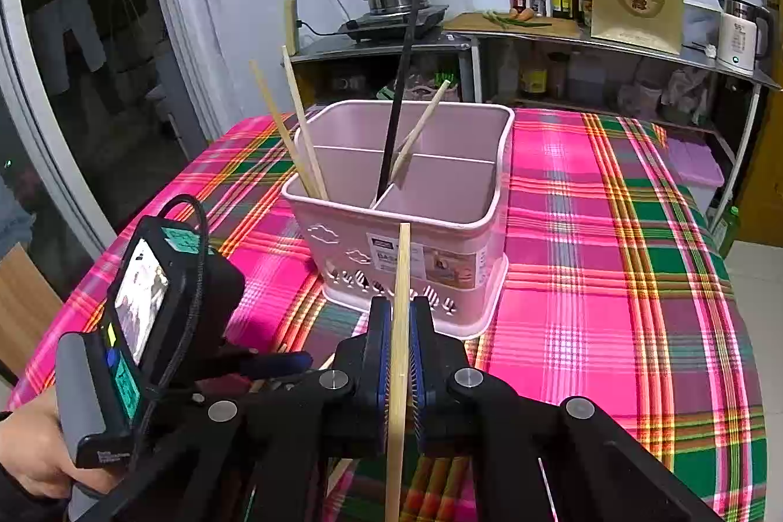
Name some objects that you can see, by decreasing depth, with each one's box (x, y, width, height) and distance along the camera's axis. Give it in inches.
wooden cutting board: [442, 12, 140, 27], 41.8 in
purple plastic storage box: [668, 137, 56, 79], 38.3 in
purple plastic storage box: [282, 100, 232, 239], 9.2 in

